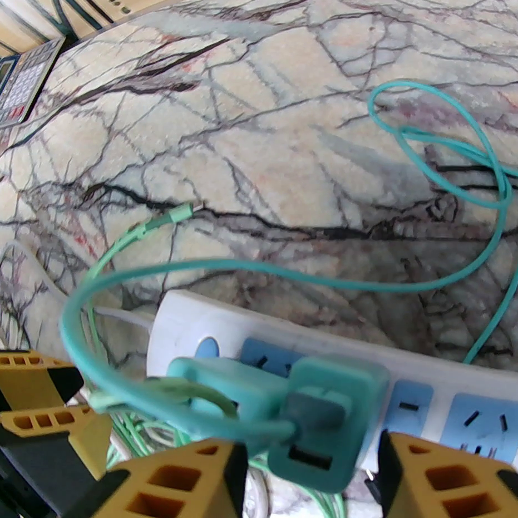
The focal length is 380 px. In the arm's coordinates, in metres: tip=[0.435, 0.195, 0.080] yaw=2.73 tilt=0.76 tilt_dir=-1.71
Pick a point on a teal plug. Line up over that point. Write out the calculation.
Teal plug: pixel (337, 394)
Where the gripper would land: (333, 413)
Offset right in the image ≈ 0.001 m
Offset up in the image ≈ 0.006 m
Image right, in the arm's axes = (cos(yaw), sin(yaw)) = (cos(2.73), sin(2.73)) = (-0.916, 0.400)
Image up, in the arm's axes = (-sin(yaw), cos(yaw)) = (-0.400, -0.916)
Move = offset right × image right + offset up × image up = 0.001 × (-0.916, 0.400) + 0.006 × (-0.400, -0.916) = (-0.003, -0.005) m
New position = tip + move = (0.435, 0.195) + (-0.003, -0.005) = (0.432, 0.190) m
Length of the move = √((-0.003)² + (-0.005)²) = 0.006 m
Already lined up (within 0.02 m)? 0.006 < 0.02, so yes
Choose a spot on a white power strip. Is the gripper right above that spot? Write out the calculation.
White power strip: pixel (188, 319)
Where the gripper would land: (333, 413)
Offset right in the image ≈ -0.075 m
Offset up in the image ≈ 0.029 m
Image right, in the arm's axes = (cos(yaw), sin(yaw)) = (cos(2.73), sin(2.73)) = (-0.916, 0.400)
Image up, in the arm's axes = (-sin(yaw), cos(yaw)) = (-0.400, -0.916)
Move = offset right × image right + offset up × image up = -0.075 × (-0.916, 0.400) + 0.029 × (-0.400, -0.916) = (0.057, -0.057) m
New position = tip + move = (0.435, 0.195) + (0.057, -0.057) = (0.492, 0.138) m
Length of the move = √(0.057² + (-0.057)²) = 0.081 m
Lined up (within 0.02 m)? 0.081 ≥ 0.02, so no
